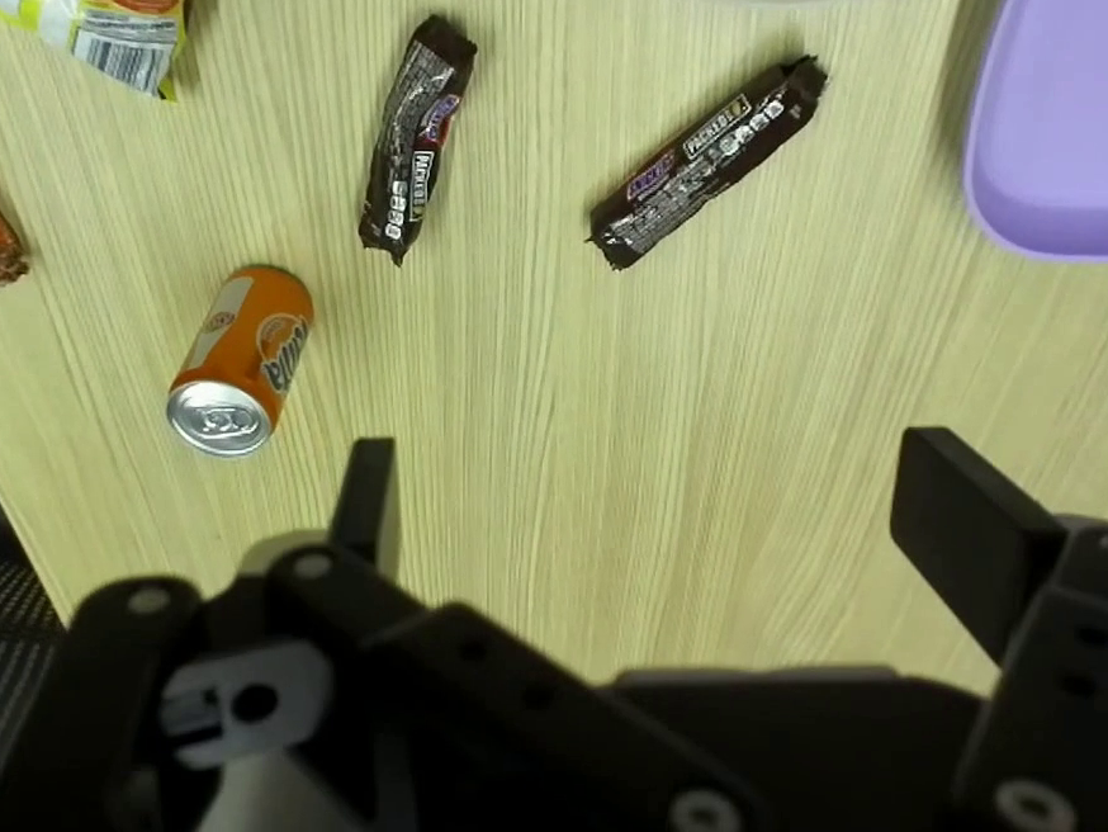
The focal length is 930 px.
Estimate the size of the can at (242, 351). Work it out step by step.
Physical size ≈ 11.3 cm
Opposite edges: (208, 451), (272, 266)
Apparent size = sqrt((272 - 208)^2 + (451 - 266)^2) = 196 px
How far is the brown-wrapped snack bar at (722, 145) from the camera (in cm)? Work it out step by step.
Physical size ≈ 13.3 cm
Opposite edges: (597, 244), (821, 69)
Apparent size = sqrt((821 - 597)^2 + (244 - 69)^2) = 284 px
Depth = focal length * physical size / apparent size = 930 * 13.3 / 284 = 43.6 cm
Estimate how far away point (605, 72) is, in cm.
45.2
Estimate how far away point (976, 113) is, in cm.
41.9
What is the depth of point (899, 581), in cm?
66.8
